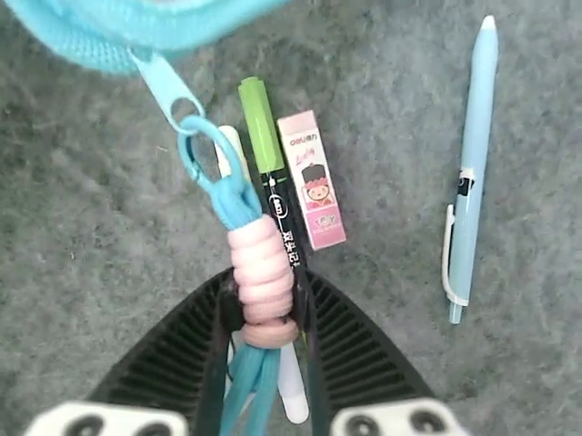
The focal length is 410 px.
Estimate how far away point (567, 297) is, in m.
0.216
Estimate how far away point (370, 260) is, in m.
0.201
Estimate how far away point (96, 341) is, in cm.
19.0
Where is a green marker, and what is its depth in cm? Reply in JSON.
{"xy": [265, 136], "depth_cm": 17.5}
